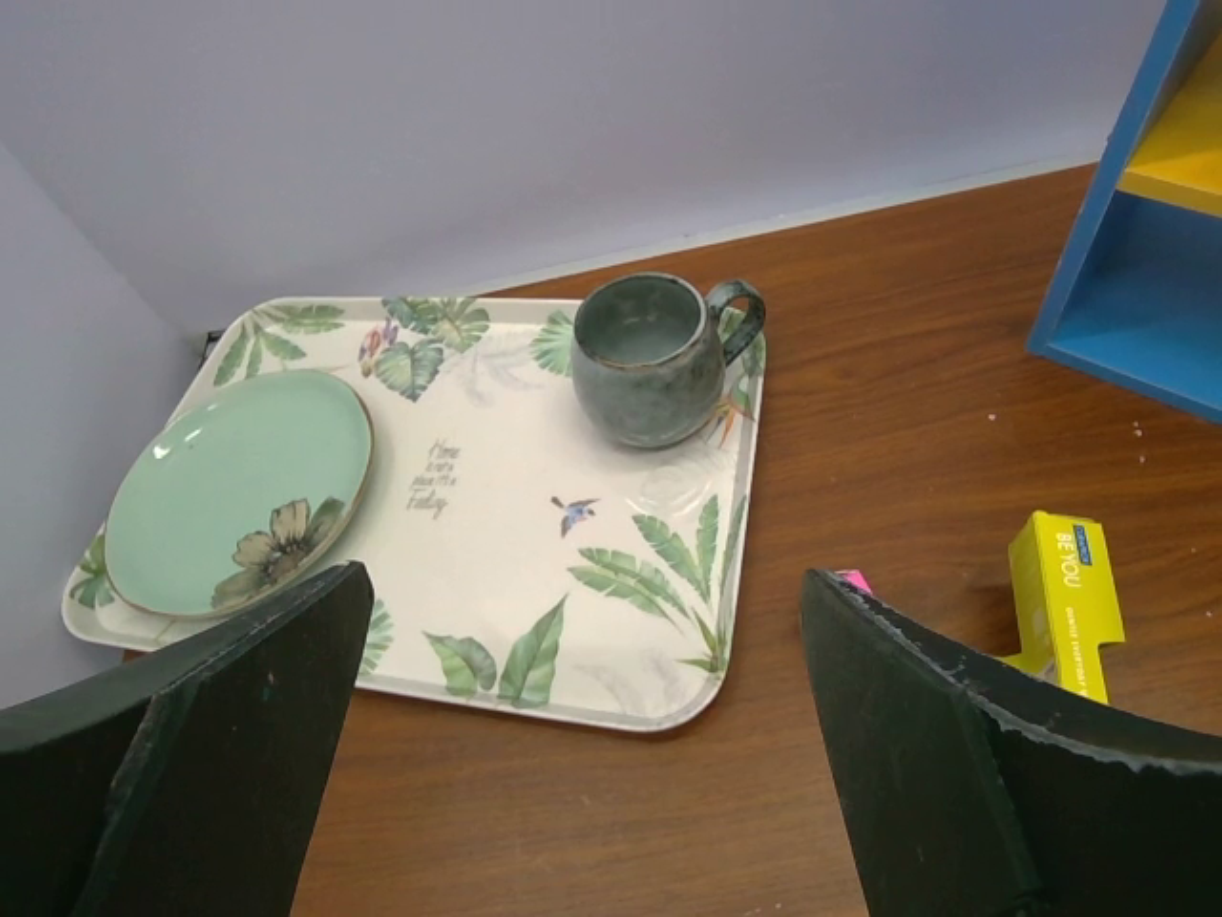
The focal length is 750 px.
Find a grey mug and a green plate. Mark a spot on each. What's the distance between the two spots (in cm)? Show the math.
Grey mug: pixel (634, 381), depth ≈ 42.5 cm
Green plate: pixel (249, 486), depth ≈ 52.2 cm
Offset across the image ≈ 27.8 cm
Depth offset = 52.2 - 42.5 = 9.7 cm
Total distance = √(offset across the image² + depth offset²) = √(27.8² + 9.7²) = 29.4 cm
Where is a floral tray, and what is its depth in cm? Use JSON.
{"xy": [554, 568], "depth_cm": 45.7}
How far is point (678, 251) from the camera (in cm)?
61.1
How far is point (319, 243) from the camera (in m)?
0.608
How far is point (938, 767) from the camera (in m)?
0.086
